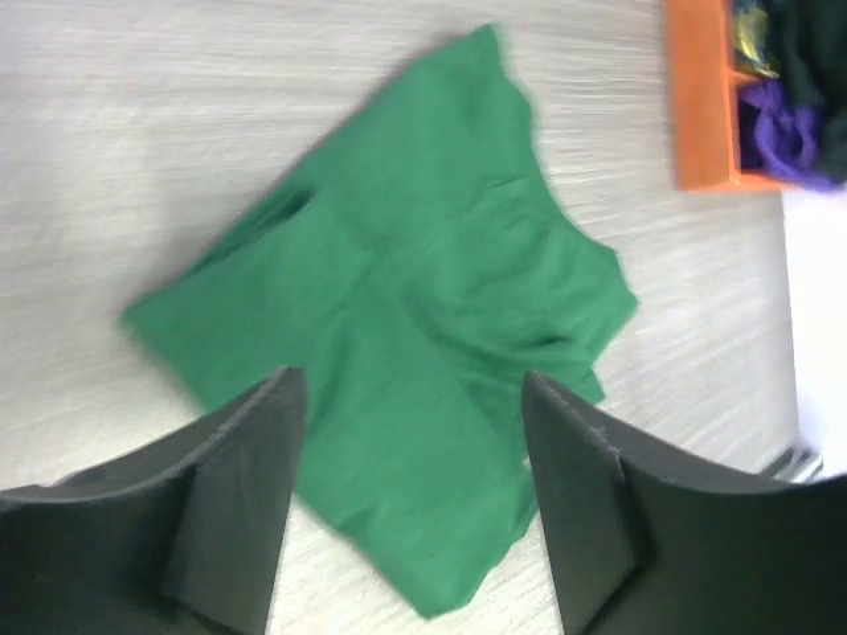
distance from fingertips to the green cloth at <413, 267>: 0.149 meters
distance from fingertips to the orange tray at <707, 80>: 0.421 meters
